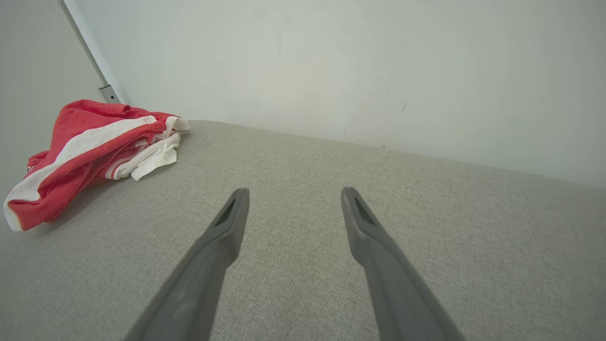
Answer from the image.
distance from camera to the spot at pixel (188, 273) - 6.4 cm
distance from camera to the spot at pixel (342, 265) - 18.4 cm
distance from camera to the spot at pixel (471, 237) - 19.3 cm
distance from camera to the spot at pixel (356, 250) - 8.5 cm
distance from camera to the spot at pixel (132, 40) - 69.9 cm
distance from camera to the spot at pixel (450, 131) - 42.1 cm
